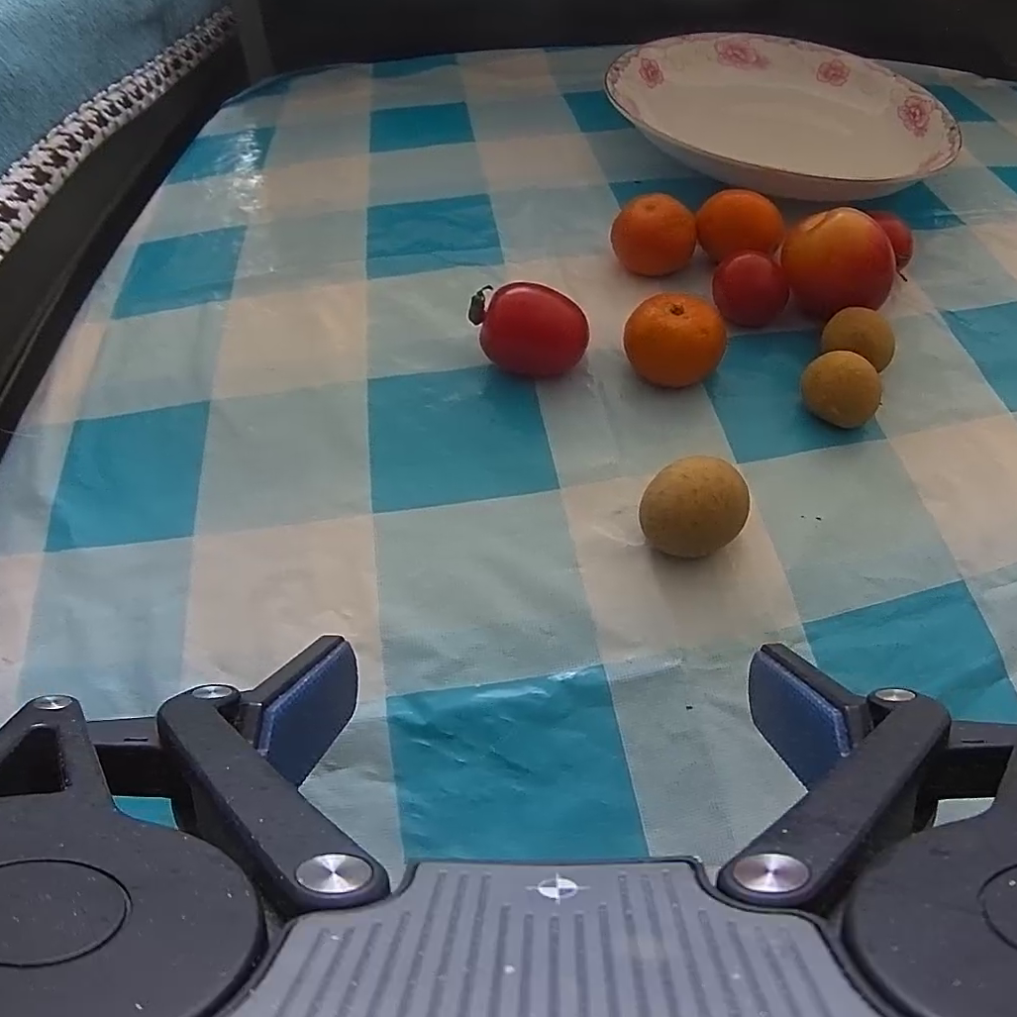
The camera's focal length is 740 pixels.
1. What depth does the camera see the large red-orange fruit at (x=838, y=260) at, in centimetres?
23.9cm
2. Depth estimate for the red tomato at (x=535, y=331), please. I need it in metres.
0.229m
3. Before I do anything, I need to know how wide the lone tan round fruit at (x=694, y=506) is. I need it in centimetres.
3.2cm
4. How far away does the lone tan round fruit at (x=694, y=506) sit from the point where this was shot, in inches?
7.5in
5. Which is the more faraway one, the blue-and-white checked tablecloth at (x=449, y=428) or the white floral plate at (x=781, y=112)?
the white floral plate
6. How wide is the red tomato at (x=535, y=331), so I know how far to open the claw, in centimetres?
3.6cm
